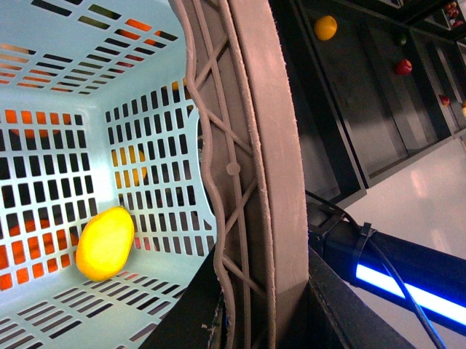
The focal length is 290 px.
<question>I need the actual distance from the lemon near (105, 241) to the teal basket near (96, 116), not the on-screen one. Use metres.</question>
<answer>I'd say 0.146 metres.</answer>
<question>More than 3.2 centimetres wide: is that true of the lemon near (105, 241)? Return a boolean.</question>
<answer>true</answer>
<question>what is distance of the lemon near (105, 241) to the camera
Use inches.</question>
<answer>I'd say 12.1 inches.</answer>
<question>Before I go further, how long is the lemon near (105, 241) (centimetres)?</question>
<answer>I'd say 8.1 centimetres.</answer>
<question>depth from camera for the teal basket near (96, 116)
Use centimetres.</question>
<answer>The teal basket near (96, 116) sits about 33.9 centimetres away.</answer>
